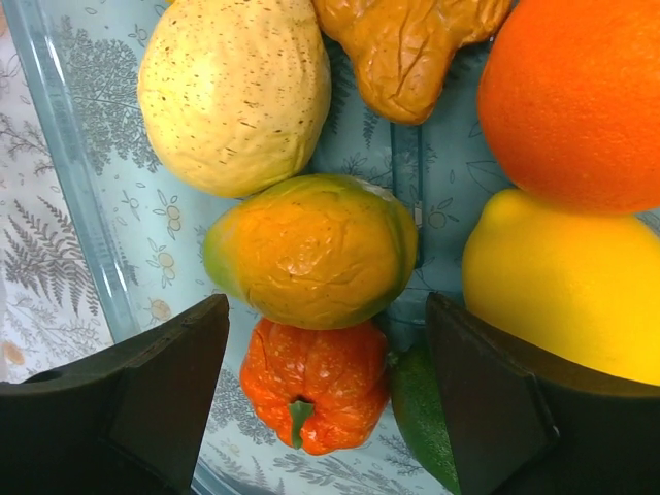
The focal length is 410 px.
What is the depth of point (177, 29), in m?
0.128
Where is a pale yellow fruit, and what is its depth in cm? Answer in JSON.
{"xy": [234, 79], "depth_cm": 13.1}
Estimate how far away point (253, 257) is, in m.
0.151
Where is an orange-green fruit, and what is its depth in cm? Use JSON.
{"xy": [317, 252], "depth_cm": 13.8}
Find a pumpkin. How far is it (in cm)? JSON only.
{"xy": [315, 386], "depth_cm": 18.5}
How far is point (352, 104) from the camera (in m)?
0.186
